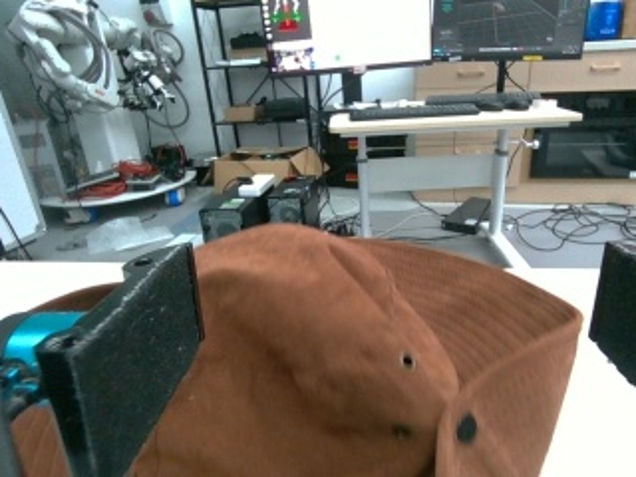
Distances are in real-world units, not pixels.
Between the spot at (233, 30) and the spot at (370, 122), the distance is 2.30 metres.
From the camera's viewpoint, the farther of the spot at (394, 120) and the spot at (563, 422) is the spot at (394, 120).
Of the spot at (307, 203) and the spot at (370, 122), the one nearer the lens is the spot at (370, 122).
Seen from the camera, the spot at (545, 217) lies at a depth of 2.39 metres.
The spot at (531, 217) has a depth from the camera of 2.41 metres.
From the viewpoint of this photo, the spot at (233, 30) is 3.26 metres away.
